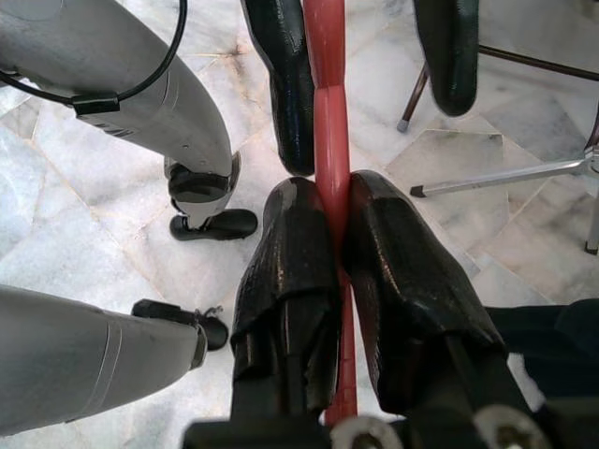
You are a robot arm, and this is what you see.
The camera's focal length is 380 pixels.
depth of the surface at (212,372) 74.0 centimetres from the camera.
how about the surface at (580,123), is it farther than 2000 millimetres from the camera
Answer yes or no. No.
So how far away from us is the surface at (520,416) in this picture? I'd say 6.2 centimetres.
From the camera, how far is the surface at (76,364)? About 25.7 centimetres from the camera.
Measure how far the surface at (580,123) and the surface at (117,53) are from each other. Estimated: 107.3 centimetres.
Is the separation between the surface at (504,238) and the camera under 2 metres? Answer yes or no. Yes.
